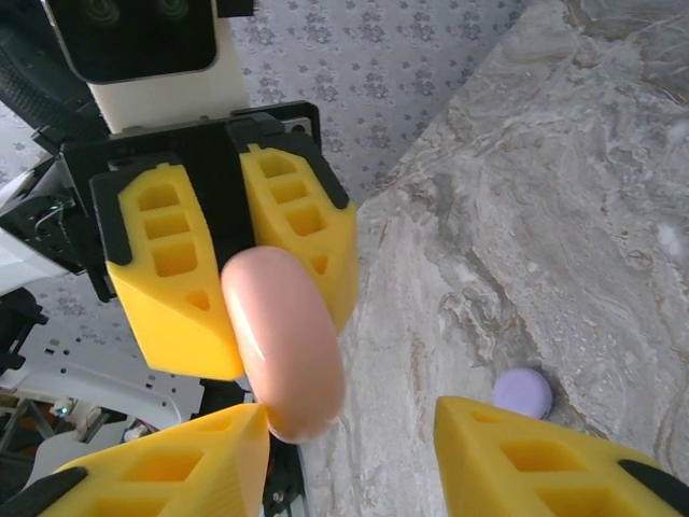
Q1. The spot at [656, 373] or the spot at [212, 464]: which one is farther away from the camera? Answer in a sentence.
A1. From the camera's viewpoint, the farther of the spot at [656, 373] and the spot at [212, 464] is the spot at [656, 373].

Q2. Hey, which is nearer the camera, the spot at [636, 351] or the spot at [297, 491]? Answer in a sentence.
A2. Checking the spot at [636, 351] against the spot at [297, 491], the one with less depth is the spot at [636, 351].

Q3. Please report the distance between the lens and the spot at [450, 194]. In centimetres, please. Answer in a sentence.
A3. From the lens, the spot at [450, 194] is about 57.0 centimetres away.

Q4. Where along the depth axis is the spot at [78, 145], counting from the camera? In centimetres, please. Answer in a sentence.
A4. The z-distance from the camera to the spot at [78, 145] is 13.3 centimetres.

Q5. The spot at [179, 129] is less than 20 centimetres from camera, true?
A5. Yes

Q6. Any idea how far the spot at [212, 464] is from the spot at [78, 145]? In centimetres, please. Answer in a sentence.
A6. Measured point to point, the spot at [212, 464] and the spot at [78, 145] are 11.6 centimetres apart.

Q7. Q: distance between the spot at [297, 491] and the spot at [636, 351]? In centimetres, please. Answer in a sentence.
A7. As the crow flies, the spot at [297, 491] to the spot at [636, 351] is 41.5 centimetres.

